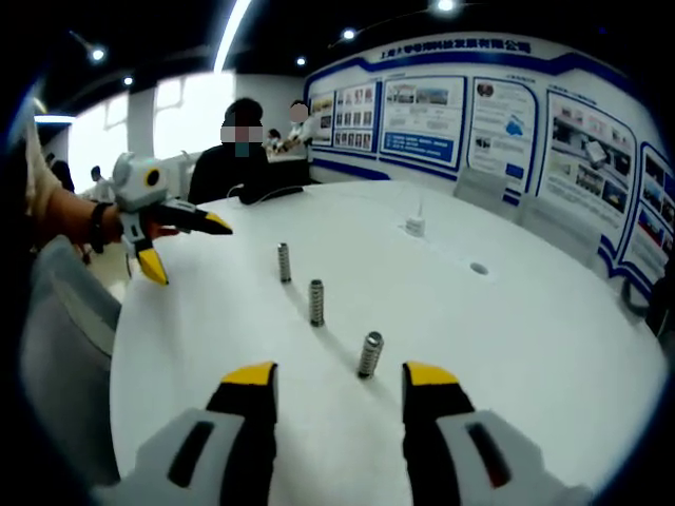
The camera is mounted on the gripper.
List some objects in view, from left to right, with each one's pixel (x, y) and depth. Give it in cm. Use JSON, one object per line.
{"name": "silver metal spring", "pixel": [283, 250], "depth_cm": 27.7}
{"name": "silver metal spring", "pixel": [315, 287], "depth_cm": 21.2}
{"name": "blue white wall poster", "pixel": [322, 105], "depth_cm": 338.7}
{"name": "blue white wall poster", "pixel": [355, 105], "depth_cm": 271.7}
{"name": "silver metal spring", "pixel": [373, 343], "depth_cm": 15.7}
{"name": "white plastic device", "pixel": [415, 226], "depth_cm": 45.5}
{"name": "blue white wall poster", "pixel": [423, 117], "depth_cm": 195.1}
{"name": "gray chair", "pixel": [483, 190], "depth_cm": 152.2}

